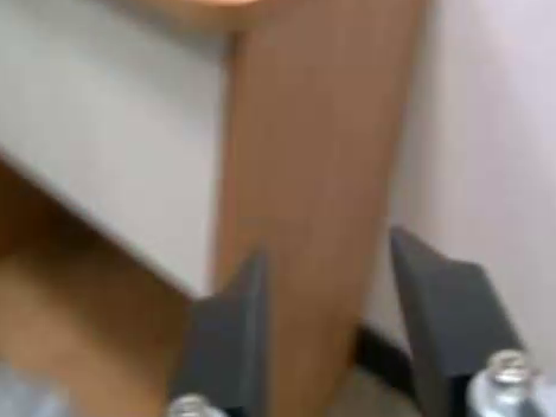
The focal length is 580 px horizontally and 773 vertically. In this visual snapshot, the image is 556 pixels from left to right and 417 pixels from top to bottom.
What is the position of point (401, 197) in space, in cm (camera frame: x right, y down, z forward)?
(14.1, -0.9, 65.2)

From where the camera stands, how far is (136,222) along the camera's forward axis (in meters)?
0.405

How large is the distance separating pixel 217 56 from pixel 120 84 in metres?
0.085

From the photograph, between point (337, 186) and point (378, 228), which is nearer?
point (337, 186)

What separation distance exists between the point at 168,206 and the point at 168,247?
2.6 centimetres

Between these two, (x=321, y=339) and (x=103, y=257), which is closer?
(x=321, y=339)

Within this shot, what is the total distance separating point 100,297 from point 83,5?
382 millimetres

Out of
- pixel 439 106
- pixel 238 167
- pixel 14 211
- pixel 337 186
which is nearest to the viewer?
pixel 238 167

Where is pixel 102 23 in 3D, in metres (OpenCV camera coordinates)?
(-0.108, -0.086, 0.355)

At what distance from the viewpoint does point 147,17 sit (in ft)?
1.089

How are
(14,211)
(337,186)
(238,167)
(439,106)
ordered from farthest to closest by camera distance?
1. (14,211)
2. (439,106)
3. (337,186)
4. (238,167)

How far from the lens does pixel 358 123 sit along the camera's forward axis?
19.73 inches

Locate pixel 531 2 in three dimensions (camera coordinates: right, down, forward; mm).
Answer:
(232, -141, 512)

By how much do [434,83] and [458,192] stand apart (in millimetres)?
93

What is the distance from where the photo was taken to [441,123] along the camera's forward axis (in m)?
0.597

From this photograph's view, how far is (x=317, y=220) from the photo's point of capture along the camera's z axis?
0.487 meters

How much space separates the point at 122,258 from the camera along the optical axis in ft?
2.425

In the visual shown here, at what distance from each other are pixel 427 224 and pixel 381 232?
5.9cm

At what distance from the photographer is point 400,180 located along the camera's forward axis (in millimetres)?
646

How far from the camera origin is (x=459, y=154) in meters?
0.597

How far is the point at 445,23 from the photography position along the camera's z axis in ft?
1.841

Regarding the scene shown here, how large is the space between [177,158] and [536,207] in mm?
387

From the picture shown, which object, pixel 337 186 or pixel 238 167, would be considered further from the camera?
pixel 337 186
